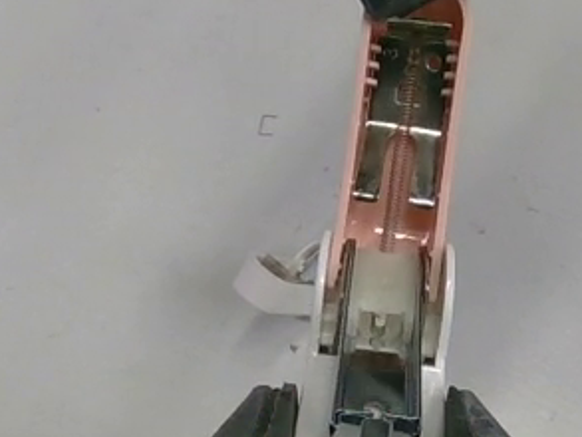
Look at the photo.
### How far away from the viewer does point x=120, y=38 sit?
~474 mm

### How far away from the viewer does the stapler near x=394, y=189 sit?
~155 mm

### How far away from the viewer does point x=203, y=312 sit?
~385 mm

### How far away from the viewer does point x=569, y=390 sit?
~348 mm

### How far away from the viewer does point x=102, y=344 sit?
~382 mm

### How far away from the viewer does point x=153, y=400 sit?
~366 mm

